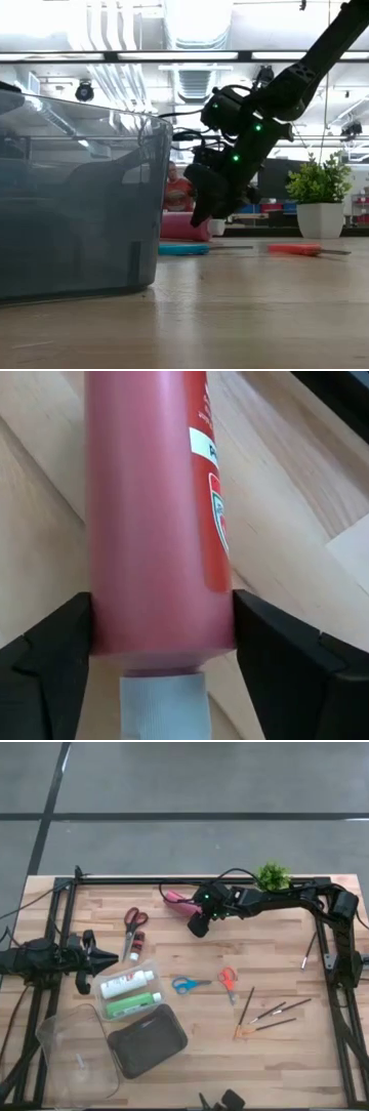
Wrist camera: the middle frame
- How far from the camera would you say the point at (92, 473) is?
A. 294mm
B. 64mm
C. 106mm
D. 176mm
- C. 106mm
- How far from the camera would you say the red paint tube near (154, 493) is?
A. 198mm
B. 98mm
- B. 98mm
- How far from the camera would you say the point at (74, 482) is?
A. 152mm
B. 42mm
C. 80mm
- A. 152mm
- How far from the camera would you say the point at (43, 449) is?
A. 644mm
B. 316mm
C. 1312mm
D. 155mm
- D. 155mm
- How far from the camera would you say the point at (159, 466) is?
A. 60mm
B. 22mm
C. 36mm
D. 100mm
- D. 100mm
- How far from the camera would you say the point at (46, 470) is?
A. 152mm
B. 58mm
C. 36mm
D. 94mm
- A. 152mm
